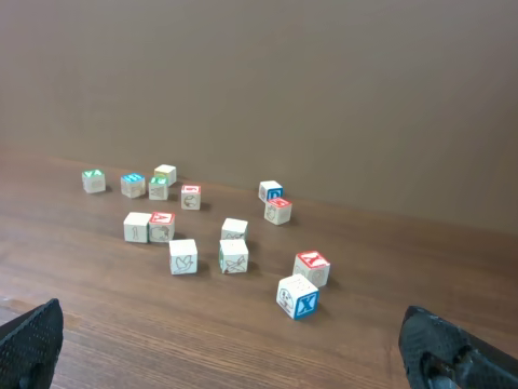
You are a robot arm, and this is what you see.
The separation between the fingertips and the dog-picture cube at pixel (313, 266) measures 31.6 cm.
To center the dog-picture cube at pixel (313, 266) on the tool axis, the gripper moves 9.0 cm right and 16.6 cm down.
